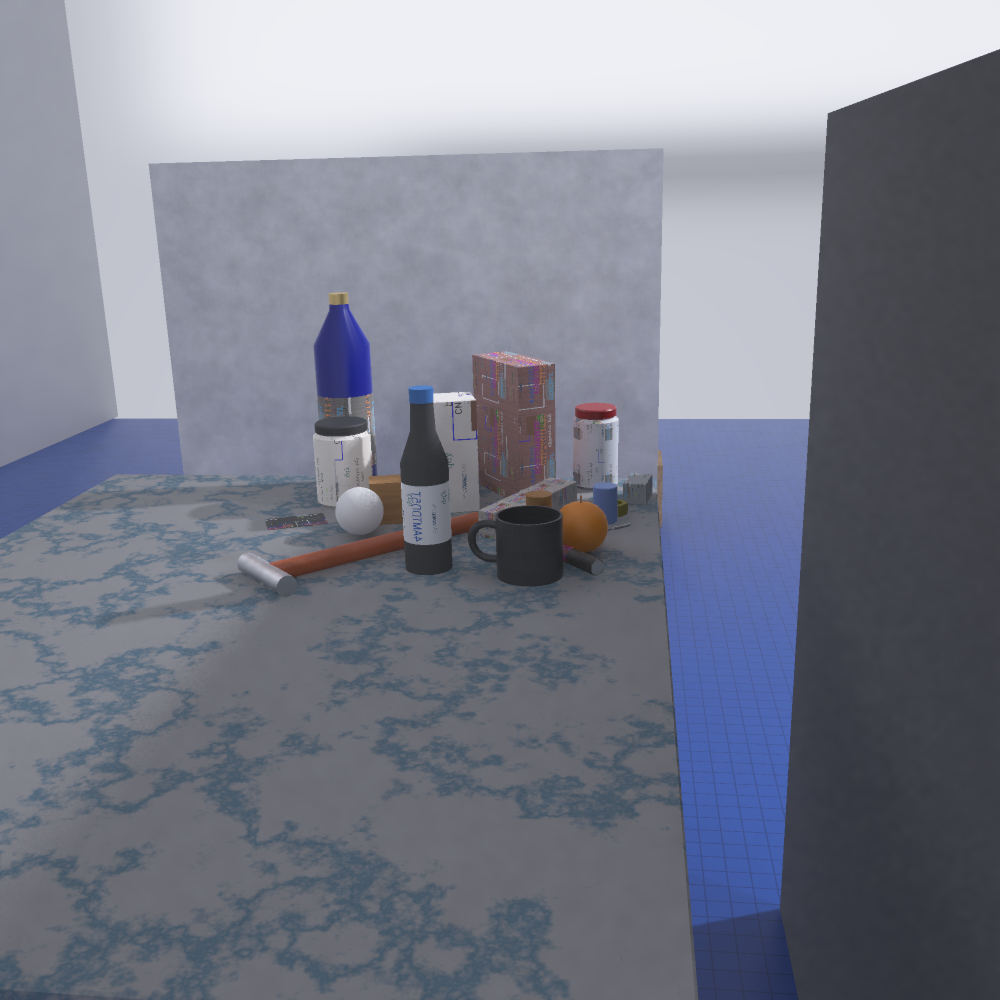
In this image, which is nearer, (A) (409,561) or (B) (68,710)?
(B) (68,710)

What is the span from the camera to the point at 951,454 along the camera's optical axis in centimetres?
93.2

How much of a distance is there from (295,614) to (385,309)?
0.931 metres

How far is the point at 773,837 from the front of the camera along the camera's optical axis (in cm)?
214.2

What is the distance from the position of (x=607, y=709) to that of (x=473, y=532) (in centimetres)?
39.2

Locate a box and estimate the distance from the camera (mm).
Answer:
(637, 488), 1572 mm

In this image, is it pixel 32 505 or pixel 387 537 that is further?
pixel 32 505

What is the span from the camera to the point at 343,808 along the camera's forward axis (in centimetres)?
81.9

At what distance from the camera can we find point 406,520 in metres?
1.304

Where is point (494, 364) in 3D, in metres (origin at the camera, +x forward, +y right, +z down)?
(1.596, -0.008, -0.206)

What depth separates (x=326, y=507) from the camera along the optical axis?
1.606 metres

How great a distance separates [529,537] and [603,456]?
425 mm

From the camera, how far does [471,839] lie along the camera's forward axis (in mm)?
775

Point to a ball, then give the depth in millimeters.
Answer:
(359, 511), 1435 millimeters

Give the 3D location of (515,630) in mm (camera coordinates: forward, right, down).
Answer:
(1141, 17, 142)

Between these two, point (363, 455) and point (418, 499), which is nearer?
point (418, 499)

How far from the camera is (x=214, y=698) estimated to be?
1004 mm

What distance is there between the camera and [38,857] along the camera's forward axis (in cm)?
76.7

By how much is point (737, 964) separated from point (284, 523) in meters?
1.079
